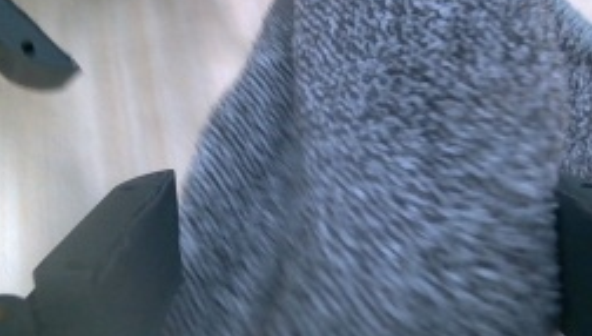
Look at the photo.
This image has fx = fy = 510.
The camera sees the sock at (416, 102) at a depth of 9.6 cm.
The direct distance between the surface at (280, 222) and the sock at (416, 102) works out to 3.5 cm.
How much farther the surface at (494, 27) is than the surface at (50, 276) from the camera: 3.3 cm.
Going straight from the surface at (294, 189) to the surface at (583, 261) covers 5.1 cm.
